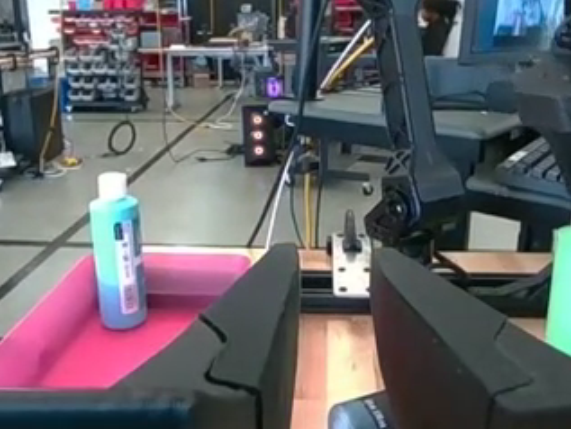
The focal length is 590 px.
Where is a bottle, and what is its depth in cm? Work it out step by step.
Pixel: (116, 215)
Opposite edges: (110, 172), (125, 328)
Size in the image = sqrt((125 - 110)^2 + (328 - 172)^2) = 157 px
Physical size ≈ 16.6 cm
Depth = focal length * physical size / size in the image = 590 * 16.6 / 157 = 62.4 cm
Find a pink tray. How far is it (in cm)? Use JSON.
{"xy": [58, 352], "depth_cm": 56.0}
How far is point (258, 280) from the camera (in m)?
0.089
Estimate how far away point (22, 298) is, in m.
2.412
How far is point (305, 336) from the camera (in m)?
0.604
